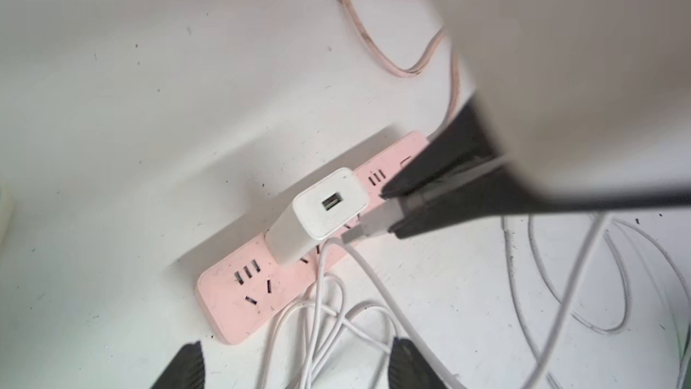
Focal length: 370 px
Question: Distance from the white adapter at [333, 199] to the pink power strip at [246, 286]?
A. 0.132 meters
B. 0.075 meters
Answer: B

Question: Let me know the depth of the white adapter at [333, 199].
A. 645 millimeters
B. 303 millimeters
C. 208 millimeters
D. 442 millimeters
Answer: C

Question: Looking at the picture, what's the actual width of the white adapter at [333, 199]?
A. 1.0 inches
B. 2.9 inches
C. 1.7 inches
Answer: A

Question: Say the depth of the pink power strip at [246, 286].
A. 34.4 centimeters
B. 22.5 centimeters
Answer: B

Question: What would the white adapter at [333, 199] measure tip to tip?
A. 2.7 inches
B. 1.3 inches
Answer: A

